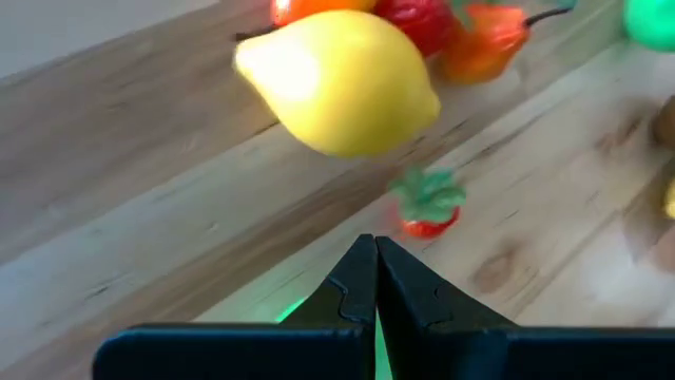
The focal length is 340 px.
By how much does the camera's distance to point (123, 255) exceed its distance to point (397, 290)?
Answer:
1.3 in
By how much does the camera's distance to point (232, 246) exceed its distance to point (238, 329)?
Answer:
3.2 in
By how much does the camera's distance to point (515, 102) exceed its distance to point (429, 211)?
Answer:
1.3 in
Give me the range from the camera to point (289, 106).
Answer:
3.7 in
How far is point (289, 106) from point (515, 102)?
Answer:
4.9 in
